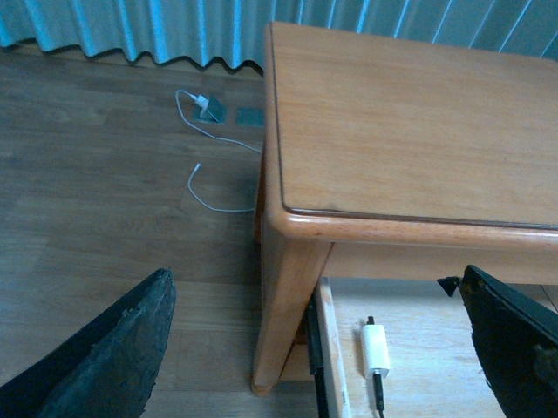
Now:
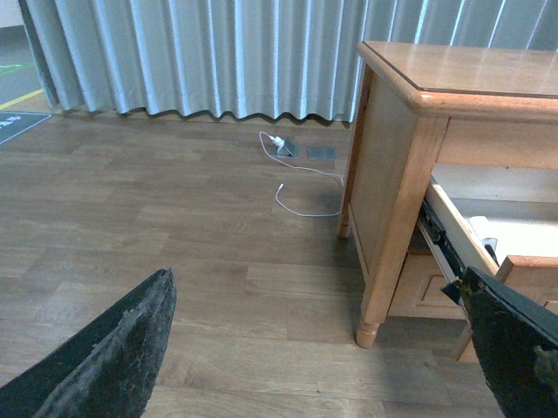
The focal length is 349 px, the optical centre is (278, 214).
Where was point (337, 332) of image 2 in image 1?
[233, 376]
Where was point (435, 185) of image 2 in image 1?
[323, 289]
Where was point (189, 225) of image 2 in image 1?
[76, 225]
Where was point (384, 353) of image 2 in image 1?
[279, 402]
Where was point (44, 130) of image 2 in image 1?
out of view
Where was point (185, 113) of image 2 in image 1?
[89, 52]
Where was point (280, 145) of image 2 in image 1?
[203, 107]
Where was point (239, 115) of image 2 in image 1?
[159, 59]
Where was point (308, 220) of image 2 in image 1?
[222, 217]
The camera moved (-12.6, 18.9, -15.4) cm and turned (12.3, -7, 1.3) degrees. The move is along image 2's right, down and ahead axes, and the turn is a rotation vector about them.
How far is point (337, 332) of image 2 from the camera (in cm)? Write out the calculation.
Match in image 1: (233, 376)
Lens distortion: small
Corrected for the turn = (233, 376) rotated by (-12.3, 7, -1.3) degrees = (278, 478)
Shift in y = 478 − 332 = 146 px
Pixels from centre = 478 − 214 = 264 px
Depth = (focal length × move down − pixels from centre × move ahead) ÷ shift = (349 × 18.9 − 264 × (-15.4)) ÷ 146 = (6596.1 − (-4065.6)) ÷ 146 = 10661.7 ÷ 146 = 73.0 cm
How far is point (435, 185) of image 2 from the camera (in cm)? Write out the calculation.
Match in image 1: (323, 289)
Lens distortion: small
Corrected for the turn = (323, 289) rotated by (-12.3, 7, -1.3) degrees = (375, 374)
Shift in y = 374 − 185 = 189 px
Pixels from centre = 374 − 214 = 160 px
Depth = (focal length × move down − pixels from centre × move ahead) ÷ shift = (349 × 18.9 − 160 × (-15.4)) ÷ 189 = (6596.1 − (-2464)) ÷ 189 = 9060.1 ÷ 189 = 47.9 cm
